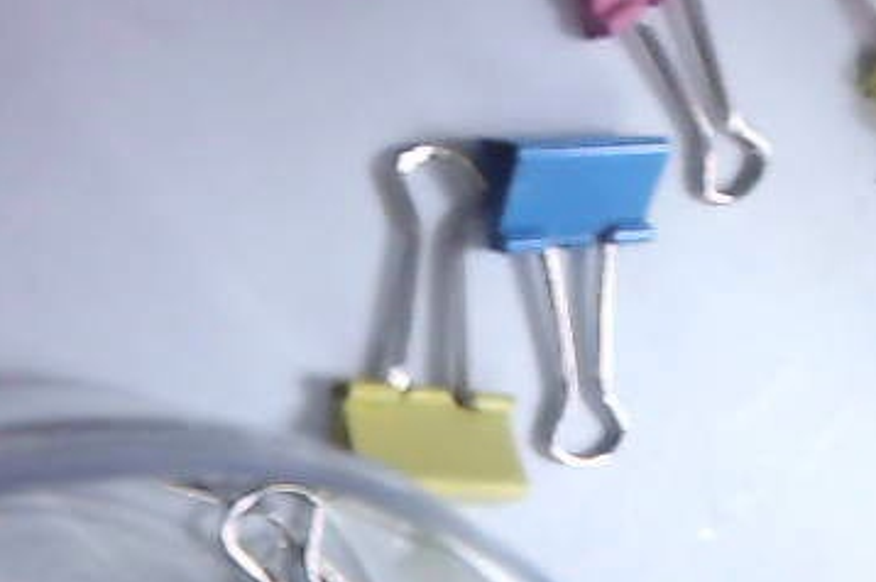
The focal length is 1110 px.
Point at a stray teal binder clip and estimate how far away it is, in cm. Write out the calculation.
Pixel: (576, 194)
Edge pixels: (575, 138), (575, 465)
Size in the image = 465 - 138 = 327 px
True size: about 4.8 cm
Depth = focal length * true size / size in the image = 1110 * 4.8 / 327 = 16.3 cm
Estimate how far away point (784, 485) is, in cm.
19.3
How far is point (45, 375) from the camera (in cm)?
13.1
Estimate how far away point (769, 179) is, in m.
0.184
